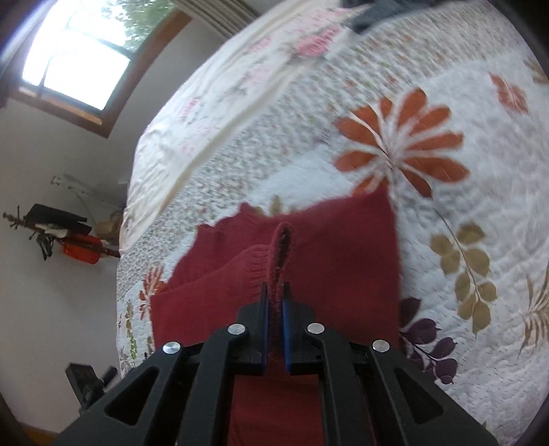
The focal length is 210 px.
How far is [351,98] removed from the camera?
0.763 feet

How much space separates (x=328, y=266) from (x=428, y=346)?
121mm

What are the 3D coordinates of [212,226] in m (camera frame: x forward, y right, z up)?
(0.343, -0.103, 0.013)

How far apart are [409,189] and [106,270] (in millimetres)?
2720

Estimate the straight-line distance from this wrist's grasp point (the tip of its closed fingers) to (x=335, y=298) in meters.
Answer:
0.069

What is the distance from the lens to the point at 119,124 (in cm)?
148.8

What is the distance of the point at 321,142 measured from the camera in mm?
251

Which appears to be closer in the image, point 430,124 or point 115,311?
point 430,124

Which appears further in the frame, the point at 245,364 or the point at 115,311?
the point at 115,311

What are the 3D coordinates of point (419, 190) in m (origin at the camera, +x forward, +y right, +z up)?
(0.163, 0.137, 0.042)

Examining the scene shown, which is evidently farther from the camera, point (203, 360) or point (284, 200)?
point (284, 200)

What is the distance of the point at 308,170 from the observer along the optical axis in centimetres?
25.5

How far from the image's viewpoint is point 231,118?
0.409m

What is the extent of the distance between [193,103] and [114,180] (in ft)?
7.278

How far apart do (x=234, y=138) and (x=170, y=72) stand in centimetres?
172.9

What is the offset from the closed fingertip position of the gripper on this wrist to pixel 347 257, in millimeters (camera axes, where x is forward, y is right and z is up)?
(52, 65, 16)

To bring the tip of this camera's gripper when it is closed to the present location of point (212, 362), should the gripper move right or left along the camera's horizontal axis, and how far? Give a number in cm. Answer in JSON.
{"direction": "left", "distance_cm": 2.1}

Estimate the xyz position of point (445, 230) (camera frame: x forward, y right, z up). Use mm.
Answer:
(140, 149, 3)

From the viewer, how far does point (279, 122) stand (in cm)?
31.6

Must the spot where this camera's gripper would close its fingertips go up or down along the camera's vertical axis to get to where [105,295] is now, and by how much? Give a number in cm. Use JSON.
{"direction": "down", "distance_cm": 64.8}

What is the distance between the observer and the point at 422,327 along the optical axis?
13.1 cm

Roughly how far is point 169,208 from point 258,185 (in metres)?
0.288

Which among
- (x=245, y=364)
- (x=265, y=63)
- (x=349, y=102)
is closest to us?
(x=245, y=364)

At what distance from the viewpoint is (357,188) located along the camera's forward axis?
20.8 cm

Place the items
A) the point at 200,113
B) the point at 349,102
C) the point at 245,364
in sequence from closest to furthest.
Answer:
1. the point at 245,364
2. the point at 349,102
3. the point at 200,113

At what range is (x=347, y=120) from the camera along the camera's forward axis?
0.231 metres

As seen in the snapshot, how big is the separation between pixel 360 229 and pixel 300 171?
0.121m
